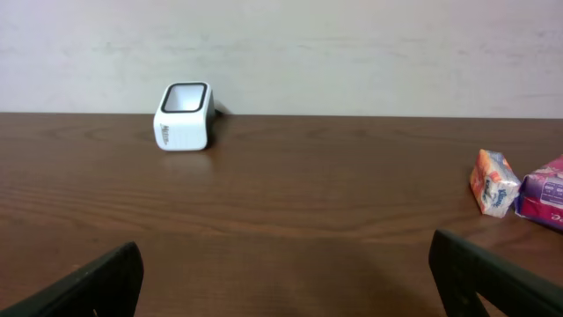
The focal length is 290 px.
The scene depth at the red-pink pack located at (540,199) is 312 mm.
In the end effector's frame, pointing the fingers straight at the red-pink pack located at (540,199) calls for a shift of 288 mm to the right and 101 mm down.
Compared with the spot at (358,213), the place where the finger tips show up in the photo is lower.
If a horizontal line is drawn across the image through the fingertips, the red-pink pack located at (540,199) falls above it.
